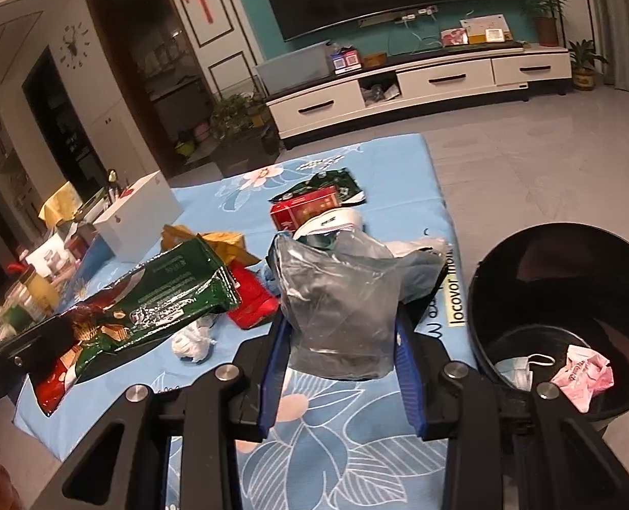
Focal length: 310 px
**Question:** Roughly how far is point x=141, y=230 from the grey bag at x=338, y=304 in the actual scene, in cm?
**Answer:** 63.5 cm.

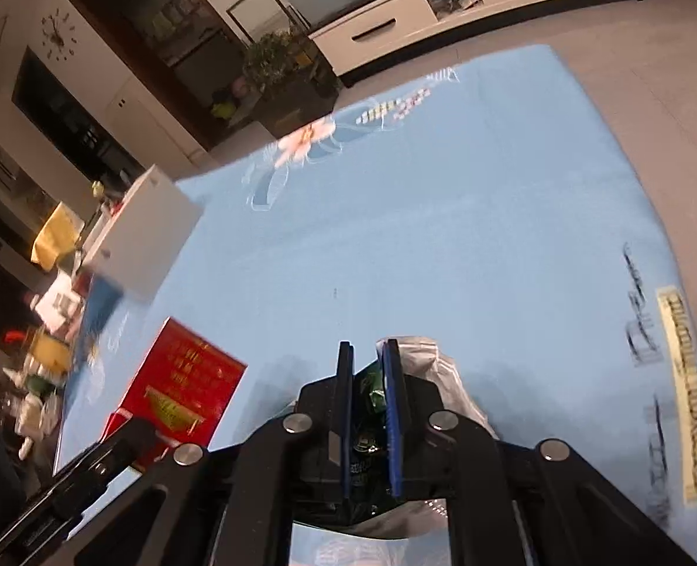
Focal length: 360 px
**Question:** Roughly how far is the table at x=376, y=251 from the crumpled foil snack wrapper at x=435, y=367 in the actual scene, in cm?
**Answer:** 16.5 cm.

